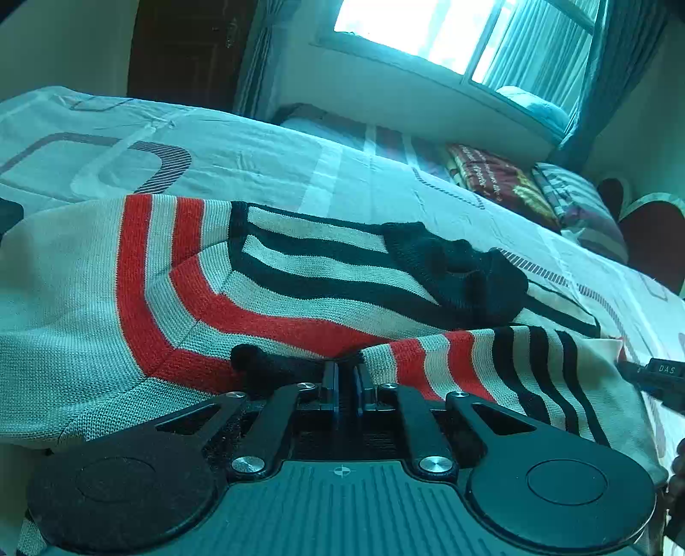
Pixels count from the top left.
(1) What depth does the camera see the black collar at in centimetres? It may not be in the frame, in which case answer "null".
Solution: 23.7
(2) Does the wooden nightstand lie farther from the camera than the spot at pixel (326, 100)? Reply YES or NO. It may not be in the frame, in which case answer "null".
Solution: null
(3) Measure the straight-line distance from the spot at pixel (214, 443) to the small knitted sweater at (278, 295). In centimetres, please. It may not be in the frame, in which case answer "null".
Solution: 11.0
